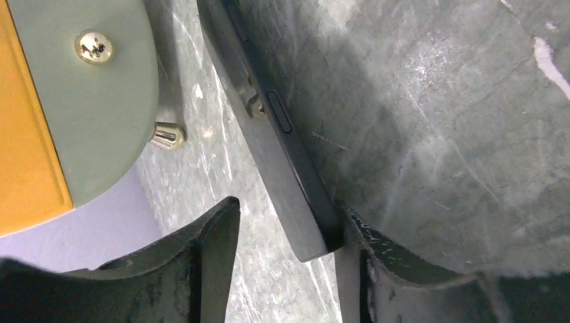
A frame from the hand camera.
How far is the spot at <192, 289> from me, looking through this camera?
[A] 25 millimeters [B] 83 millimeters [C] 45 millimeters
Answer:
B
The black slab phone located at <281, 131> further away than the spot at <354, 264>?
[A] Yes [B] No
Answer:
A
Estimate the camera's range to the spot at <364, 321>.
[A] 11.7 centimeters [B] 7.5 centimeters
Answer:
B
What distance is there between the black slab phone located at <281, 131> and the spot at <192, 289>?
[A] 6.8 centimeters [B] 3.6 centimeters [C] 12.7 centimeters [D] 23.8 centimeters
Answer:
A
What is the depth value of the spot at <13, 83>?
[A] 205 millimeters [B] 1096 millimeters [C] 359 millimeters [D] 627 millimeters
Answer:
A
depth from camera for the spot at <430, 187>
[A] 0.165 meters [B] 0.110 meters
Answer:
B
